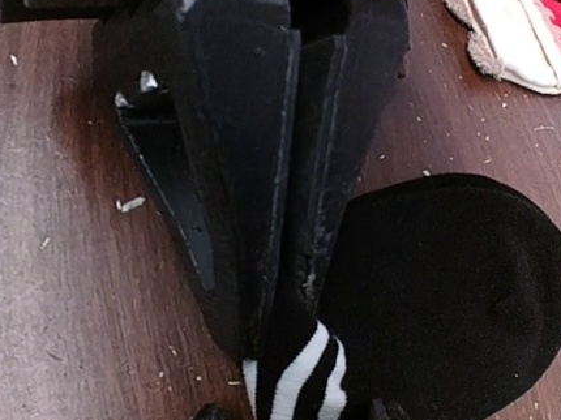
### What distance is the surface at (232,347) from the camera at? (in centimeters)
9.7 cm.

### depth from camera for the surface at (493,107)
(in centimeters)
18.2 cm.

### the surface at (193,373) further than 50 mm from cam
Yes.

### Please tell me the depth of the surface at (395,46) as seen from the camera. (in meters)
0.082 m.

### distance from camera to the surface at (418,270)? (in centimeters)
13.0 cm.

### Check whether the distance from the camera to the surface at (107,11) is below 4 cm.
No.

